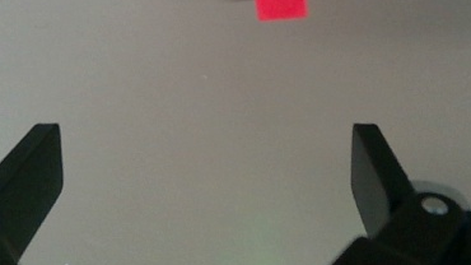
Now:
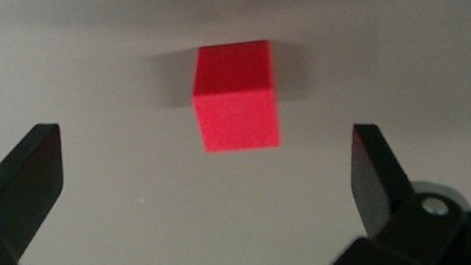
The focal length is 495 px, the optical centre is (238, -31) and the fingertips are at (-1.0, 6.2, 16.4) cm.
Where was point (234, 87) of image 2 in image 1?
out of view
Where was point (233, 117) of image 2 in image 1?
out of view
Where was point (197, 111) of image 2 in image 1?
out of view
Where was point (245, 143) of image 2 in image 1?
[285, 14]
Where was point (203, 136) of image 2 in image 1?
[257, 8]
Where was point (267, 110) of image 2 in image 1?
out of view
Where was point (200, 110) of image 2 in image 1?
out of view
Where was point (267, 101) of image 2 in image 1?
out of view
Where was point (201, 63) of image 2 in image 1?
out of view
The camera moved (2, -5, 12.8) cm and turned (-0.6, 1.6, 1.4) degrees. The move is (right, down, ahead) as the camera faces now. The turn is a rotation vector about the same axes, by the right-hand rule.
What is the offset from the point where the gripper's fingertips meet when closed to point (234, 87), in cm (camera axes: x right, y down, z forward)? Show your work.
In image 1: out of view, so can't triangulate
Depth ≈ 20.5 cm
Right of the camera = (x - centre x) * depth / focal length = (234 - 238) * 20.5 / 495 = -0.2 cm
Down from the camera = (y - centre y) * depth / focal length = (87 - (-31)) * 20.5 / 495 = 4.9 cm
From the fingertips = (right, down, depth) - fingertips = (-0.2, 4.9, 20.5) - (-1.0, 6.2, 16.4) = (0.8, -1.3, 4.1) cm
Would closing now pinch that exact spot? no
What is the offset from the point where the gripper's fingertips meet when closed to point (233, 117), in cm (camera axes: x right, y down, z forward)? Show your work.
In image 1: out of view, so can't triangulate
Depth ≈ 20.8 cm
Right of the camera = (x - centre x) * depth / focal length = (233 - 238) * 20.8 / 495 = -0.2 cm
Down from the camera = (y - centre y) * depth / focal length = (117 - (-31)) * 20.8 / 495 = 6.2 cm
From the fingertips = (right, down, depth) - fingertips = (-0.2, 6.2, 20.8) - (-1.0, 6.2, 16.4) = (0.8, 0.0, 4.4) cm
Would closing now pinch that exact spot? no
